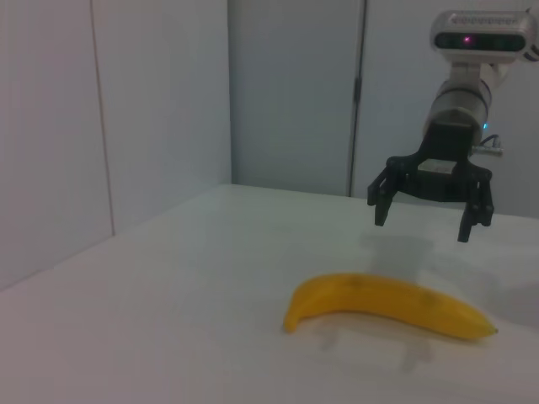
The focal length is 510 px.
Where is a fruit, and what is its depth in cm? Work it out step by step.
Location: (389, 305)
Edges: (291, 301), (477, 309)
Size in the image = sqrt((477 - 291)**2 + (309 - 301)**2) = 186 px
Actual size ~ 17.1 cm
Depth = focal length * actual size / size in the image = 510 * 17.1 / 186 = 46.9 cm
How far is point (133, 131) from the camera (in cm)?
72.1
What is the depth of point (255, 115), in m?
0.965
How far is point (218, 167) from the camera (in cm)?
96.1
